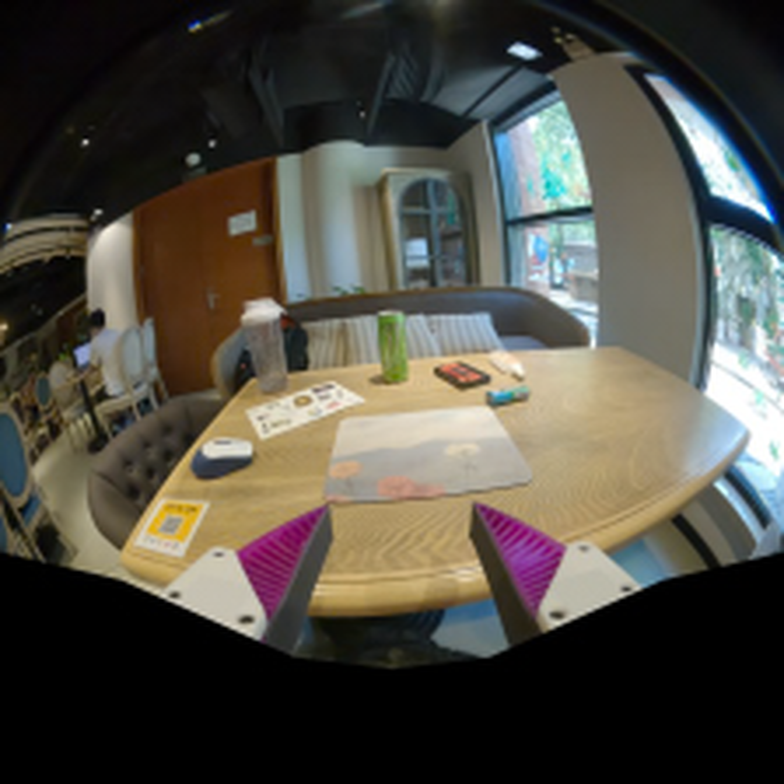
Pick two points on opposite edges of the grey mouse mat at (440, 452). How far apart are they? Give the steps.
Real size ≈ 26.0 cm
Edges: (331, 462), (516, 446)
Apparent size = √((516 − 331)² + (462 − 446)²) = 186 px
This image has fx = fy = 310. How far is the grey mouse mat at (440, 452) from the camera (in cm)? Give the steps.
Distance from the camera = focal length × real size / apparent size = 310 × 26.0 / 186 = 43.3 cm
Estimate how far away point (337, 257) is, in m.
2.750
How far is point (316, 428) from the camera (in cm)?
50.8
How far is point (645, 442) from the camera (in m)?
0.346
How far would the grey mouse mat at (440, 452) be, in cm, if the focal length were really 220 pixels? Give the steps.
Distance from the camera = focal length × real size / apparent size = 220 × 26.0 / 186 = 30.8 cm
